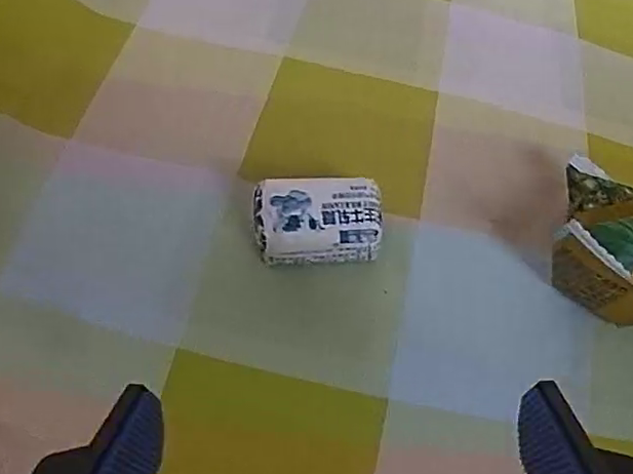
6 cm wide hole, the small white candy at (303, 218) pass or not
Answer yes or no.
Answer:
Yes
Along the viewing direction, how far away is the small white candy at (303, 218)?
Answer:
It's 16.7 cm away.
